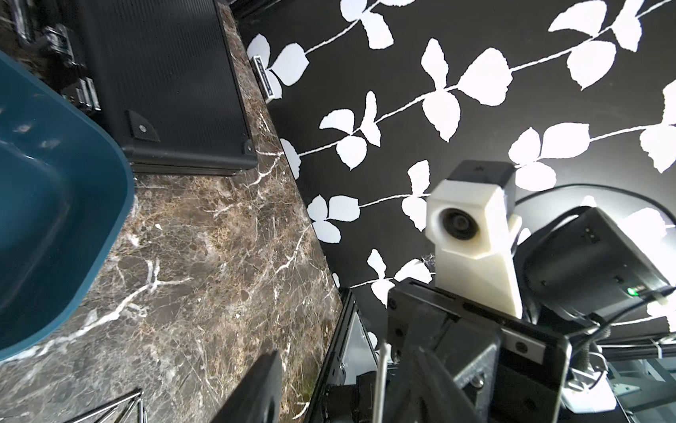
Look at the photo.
Query: Am I right that the spot at <454, 363> is closer to the camera than the spot at <565, 60>, or not? Yes or no?
Result: yes
Query: Which one is less deep in the scene, the spot at <91, 275> or the spot at <554, 125>?
Result: spot at <91, 275>
Query: The spot at <203, 121> and the spot at <546, 61>: which of them is farther from the lens?
Result: spot at <546, 61>
Query: How far is the spot at <502, 13> from where the picture was taken? Use cm. Leave out the unit.
Result: 50.7
Query: How far is the spot at <546, 61> away from the spot at <91, 275>? Use cm. Leave out the unit.
Result: 74.0
Query: Give an estimate of the distance between the spot at <454, 363> and the spot at <554, 125>. Use cm. Leave out the unit.
Result: 62.4
Query: What distance separates the spot at <565, 60> from the spot at <203, 121>? Use cm. Leave out the unit.
Result: 65.7
